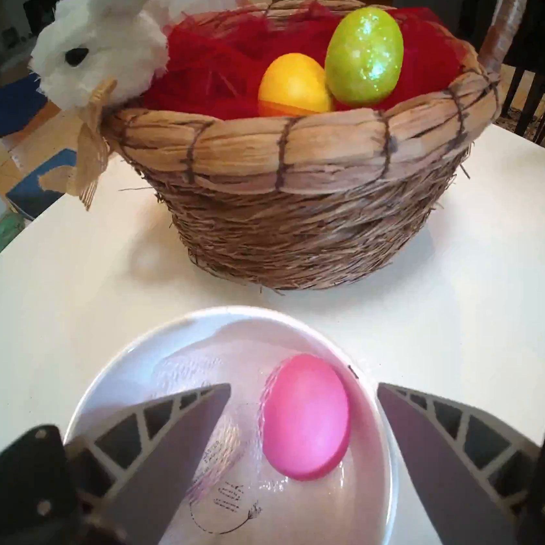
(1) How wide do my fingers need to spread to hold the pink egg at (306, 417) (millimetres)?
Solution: Looks like 37 millimetres.
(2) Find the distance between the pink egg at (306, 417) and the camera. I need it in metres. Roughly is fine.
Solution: Around 0.12 metres.
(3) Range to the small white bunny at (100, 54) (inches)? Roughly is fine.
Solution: The camera is 4 inches from the small white bunny at (100, 54).
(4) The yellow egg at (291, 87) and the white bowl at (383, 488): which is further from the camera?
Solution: The yellow egg, I'd say.
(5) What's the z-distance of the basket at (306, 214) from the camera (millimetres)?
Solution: The basket at (306, 214) sits about 142 millimetres away.
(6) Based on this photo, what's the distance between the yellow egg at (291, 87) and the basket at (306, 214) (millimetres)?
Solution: Best guess: 59 millimetres.
